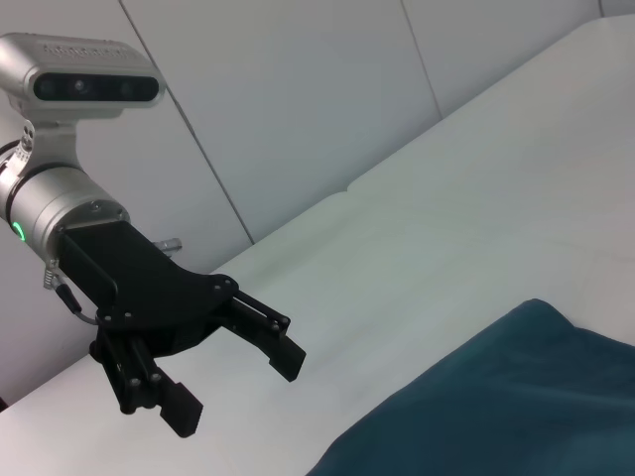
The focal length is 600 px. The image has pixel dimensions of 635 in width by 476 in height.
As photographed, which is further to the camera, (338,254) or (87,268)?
(338,254)

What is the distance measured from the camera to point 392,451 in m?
0.433

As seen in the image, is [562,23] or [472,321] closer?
[472,321]

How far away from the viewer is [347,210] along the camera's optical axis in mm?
836

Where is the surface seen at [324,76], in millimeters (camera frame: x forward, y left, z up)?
(887, -2, 242)

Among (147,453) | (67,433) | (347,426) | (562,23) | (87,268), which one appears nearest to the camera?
(87,268)

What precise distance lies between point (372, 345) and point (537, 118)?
45.4 cm

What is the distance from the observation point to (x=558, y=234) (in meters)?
0.573

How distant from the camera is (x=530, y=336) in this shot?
47.1cm

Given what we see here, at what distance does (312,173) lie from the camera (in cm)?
90.8

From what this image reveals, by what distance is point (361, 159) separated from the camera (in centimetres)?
93.9

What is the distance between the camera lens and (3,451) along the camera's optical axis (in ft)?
2.199

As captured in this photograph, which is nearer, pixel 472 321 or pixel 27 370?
pixel 472 321

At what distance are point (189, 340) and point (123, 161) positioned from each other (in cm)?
49.5

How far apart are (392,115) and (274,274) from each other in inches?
13.67

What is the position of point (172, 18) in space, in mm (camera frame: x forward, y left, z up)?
(779, 195, 286)

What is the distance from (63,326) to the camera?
0.796 meters

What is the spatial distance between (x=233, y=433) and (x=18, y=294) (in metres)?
0.397

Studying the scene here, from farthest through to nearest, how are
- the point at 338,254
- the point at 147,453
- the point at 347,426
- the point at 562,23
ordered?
the point at 562,23
the point at 338,254
the point at 147,453
the point at 347,426

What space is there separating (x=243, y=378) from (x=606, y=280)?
0.340 meters

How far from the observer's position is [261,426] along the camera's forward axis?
0.518m

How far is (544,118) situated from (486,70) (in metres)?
0.230

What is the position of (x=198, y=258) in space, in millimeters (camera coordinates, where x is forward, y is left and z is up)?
(862, 179, -25)
